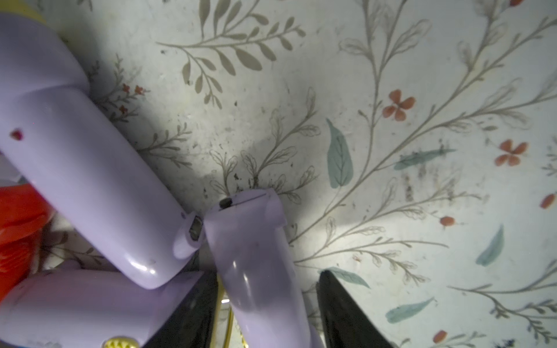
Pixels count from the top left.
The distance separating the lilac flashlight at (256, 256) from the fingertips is 2 cm.
